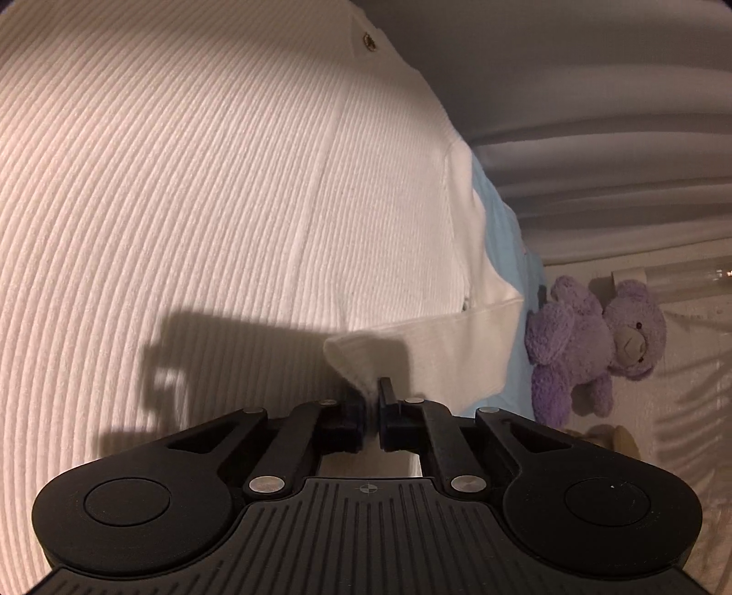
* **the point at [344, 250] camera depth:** 17 centimetres
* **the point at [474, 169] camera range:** 38 centimetres
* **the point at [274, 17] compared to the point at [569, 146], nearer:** the point at [274, 17]
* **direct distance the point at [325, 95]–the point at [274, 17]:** 6 centimetres
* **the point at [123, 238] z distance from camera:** 8 centimetres
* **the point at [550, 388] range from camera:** 53 centimetres
